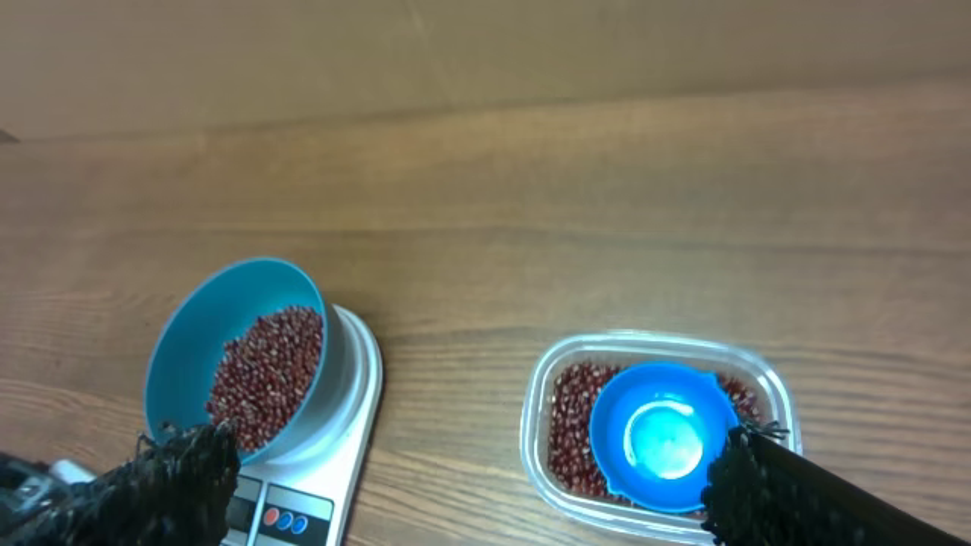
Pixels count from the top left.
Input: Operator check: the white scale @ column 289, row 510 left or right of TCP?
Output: left
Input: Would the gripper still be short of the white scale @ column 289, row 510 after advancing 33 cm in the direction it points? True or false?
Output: false
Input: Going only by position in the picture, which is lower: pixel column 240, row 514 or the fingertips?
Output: pixel column 240, row 514
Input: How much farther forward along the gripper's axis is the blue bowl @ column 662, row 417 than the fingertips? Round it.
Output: about 19 cm
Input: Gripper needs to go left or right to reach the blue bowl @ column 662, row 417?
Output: right
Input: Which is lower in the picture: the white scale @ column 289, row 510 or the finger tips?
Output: the white scale @ column 289, row 510
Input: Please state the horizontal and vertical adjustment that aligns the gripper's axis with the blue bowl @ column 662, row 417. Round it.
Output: right 12 cm, then down 16 cm
